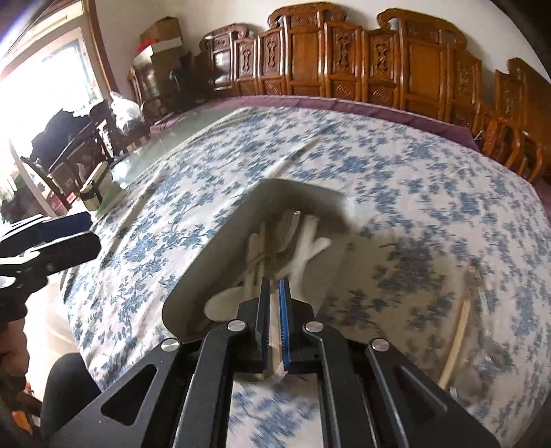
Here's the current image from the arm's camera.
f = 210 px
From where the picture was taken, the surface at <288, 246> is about 24.4 cm away.
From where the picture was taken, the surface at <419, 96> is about 74.3 cm away.
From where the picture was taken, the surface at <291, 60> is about 100.3 cm away.
